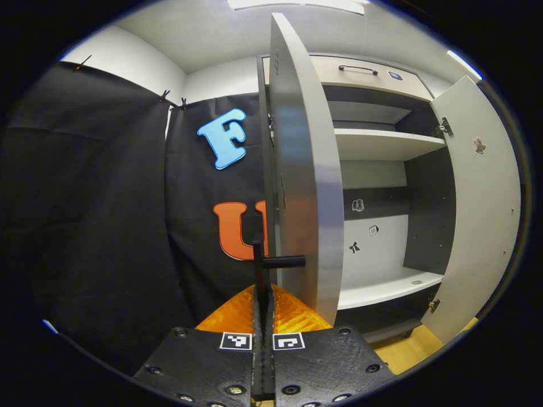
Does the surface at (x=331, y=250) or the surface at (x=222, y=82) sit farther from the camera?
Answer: the surface at (x=222, y=82)
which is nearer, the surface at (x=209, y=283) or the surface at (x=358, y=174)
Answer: the surface at (x=358, y=174)
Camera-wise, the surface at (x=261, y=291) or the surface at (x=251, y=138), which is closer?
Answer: the surface at (x=261, y=291)
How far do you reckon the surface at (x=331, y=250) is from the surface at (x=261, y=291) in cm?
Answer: approx. 6.0 centimeters
